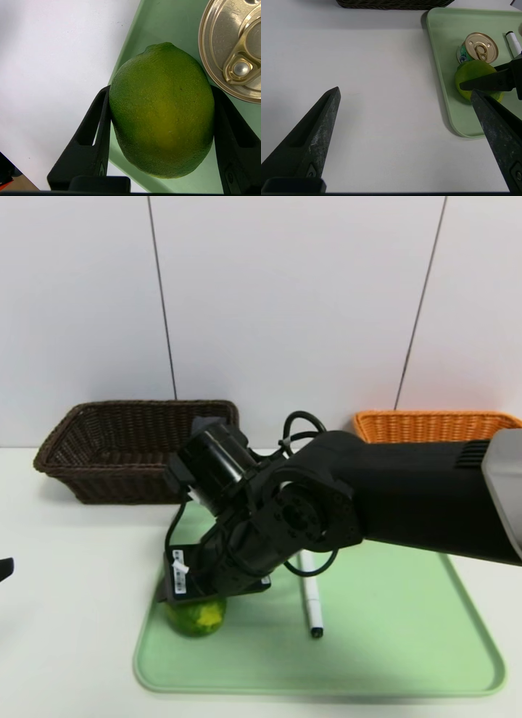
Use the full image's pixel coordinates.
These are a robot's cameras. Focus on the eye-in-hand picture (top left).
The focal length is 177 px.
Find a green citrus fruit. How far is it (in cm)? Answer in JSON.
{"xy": [161, 108], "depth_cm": 8.6}
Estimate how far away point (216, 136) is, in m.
0.10
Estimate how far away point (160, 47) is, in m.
0.10
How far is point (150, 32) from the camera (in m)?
0.14
